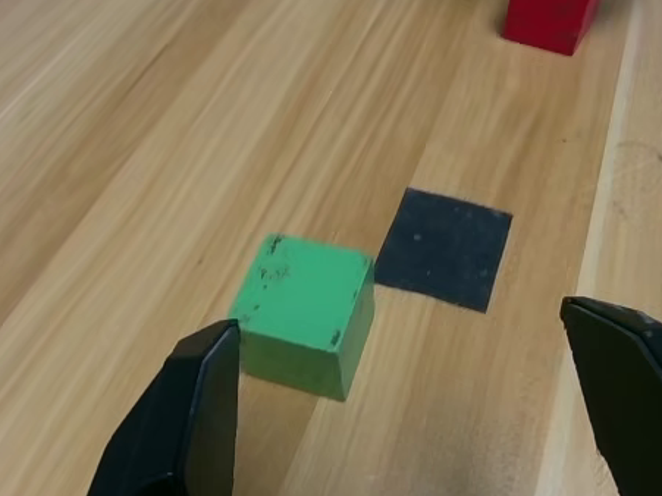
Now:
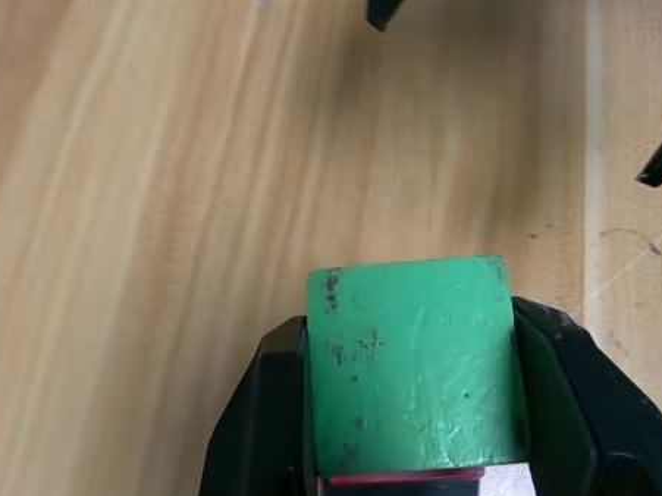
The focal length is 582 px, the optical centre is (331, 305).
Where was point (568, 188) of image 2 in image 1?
[597, 115]
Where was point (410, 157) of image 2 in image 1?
[478, 89]
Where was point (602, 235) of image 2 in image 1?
[620, 145]
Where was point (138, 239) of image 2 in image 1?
[276, 114]
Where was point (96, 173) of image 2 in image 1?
[255, 76]
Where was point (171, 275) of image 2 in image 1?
[294, 135]
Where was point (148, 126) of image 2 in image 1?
[296, 55]
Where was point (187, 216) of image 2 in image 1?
[312, 105]
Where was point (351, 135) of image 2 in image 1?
[437, 73]
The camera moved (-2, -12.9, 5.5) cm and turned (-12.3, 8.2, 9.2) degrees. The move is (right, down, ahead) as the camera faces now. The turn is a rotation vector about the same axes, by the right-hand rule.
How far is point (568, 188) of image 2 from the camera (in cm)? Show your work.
Match in image 1: (597, 115)
Lens distortion: small
With the camera's turn undone = (597, 115) rotated by (12.3, -8.2, -9.2) degrees = (479, -59)
Parallax in y = -59 − 188 = -247 px
Pixels from centre = -59 − 305 = -364 px
Depth = (focal length × move down − pixels from centre × move ahead) / parallax = (582 × (-12.9) − (-364) × 5.5) / (-247) = (-7507.8 − (-2002)) / (-247) = -5505.8 / (-247) = 22.3 cm
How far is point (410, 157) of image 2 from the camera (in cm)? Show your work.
Match in image 1: (478, 89)
Lens distortion: small
With the camera's turn undone = (478, 89) rotated by (12.3, -8.2, -9.2) degrees = (354, -77)
Parallax in y = -77 − 157 = -234 px
Pixels from centre = -77 − 305 = -382 px
Depth = (focal length × move down − pixels from centre × move ahead) / parallax = (582 × (-12.9) − (-382) × 5.5) / (-234) = (-7507.8 − (-2101)) / (-234) = -5406.8 / (-234) = 23.1 cm
